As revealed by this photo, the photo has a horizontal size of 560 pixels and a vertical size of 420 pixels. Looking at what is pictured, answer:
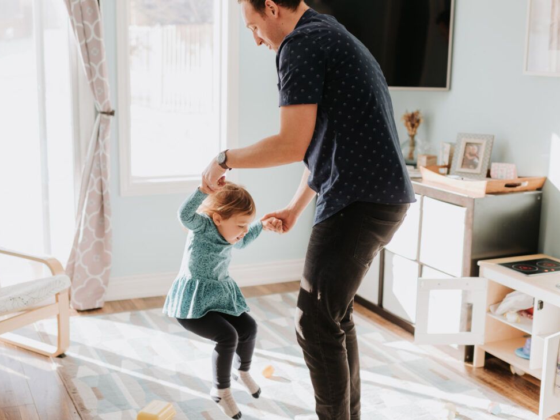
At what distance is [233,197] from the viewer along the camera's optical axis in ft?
8.12

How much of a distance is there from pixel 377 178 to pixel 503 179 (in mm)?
1565

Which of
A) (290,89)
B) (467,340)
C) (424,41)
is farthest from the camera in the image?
(424,41)

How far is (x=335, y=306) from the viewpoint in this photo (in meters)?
1.98

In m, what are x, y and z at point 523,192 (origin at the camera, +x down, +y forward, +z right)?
(-0.08, 3.21, 1.09)

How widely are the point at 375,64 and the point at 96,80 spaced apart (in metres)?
2.10

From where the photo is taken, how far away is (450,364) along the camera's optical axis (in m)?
3.20

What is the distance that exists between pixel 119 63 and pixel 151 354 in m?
1.57

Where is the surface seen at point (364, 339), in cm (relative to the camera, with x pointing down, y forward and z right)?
(63, 347, 41)

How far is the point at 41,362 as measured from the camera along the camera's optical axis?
3.06m

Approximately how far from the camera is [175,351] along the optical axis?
3.25 metres

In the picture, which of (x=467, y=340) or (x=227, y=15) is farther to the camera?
(x=227, y=15)

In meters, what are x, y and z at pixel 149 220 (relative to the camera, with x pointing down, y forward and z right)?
(0.06, 4.02, -0.75)

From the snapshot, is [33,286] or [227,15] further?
[227,15]

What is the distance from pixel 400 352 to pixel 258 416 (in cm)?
94

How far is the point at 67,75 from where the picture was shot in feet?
12.2

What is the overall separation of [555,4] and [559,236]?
39.5 inches

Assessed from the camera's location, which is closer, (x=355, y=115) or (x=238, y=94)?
(x=355, y=115)

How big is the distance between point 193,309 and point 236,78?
6.44 feet

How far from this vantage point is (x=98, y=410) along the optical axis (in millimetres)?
2634

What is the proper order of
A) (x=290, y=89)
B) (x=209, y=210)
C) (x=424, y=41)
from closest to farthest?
(x=290, y=89) < (x=209, y=210) < (x=424, y=41)

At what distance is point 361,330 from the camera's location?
11.7 feet

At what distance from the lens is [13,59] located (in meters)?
3.60
